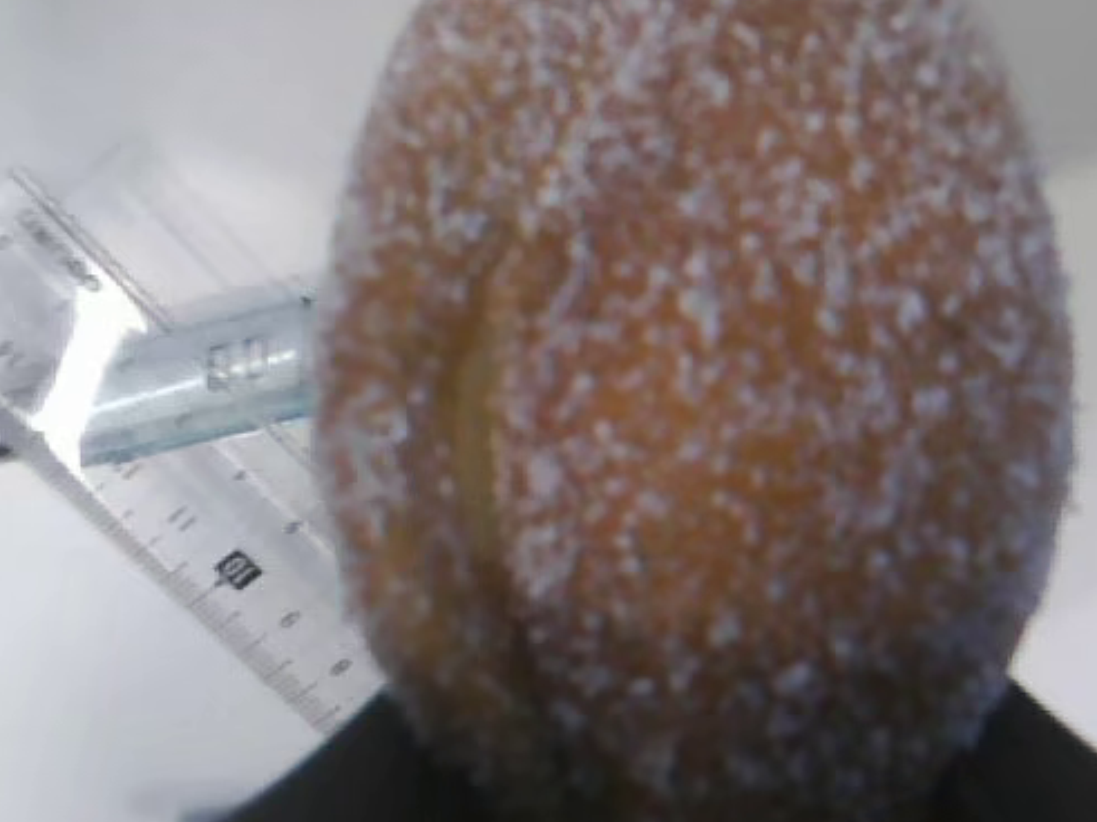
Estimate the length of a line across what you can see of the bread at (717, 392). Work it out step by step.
Actual size: about 4.8 cm
Edge pixels: (322, 392), (1069, 392)
Size in pixels = 1069 - 322 = 747 px
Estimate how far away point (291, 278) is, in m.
0.15
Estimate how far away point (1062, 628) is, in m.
0.17
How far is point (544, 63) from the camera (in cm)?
6.7
